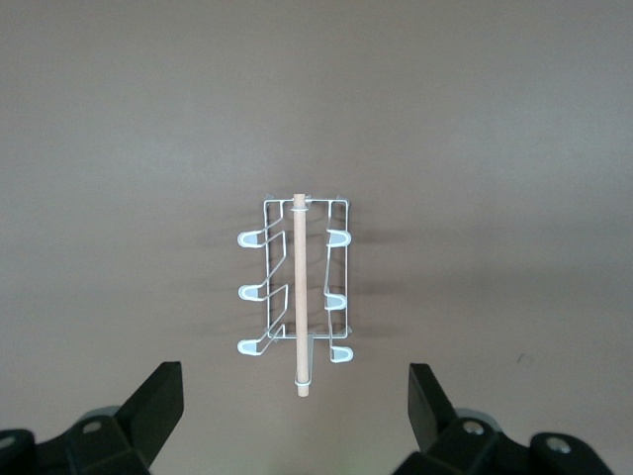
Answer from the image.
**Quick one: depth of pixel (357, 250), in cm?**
62.4

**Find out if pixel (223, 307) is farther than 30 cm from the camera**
Yes

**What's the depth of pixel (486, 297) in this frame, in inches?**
24.9

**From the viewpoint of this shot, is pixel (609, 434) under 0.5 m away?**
No

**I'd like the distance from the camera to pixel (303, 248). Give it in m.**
0.448

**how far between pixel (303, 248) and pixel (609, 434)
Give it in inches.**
25.9

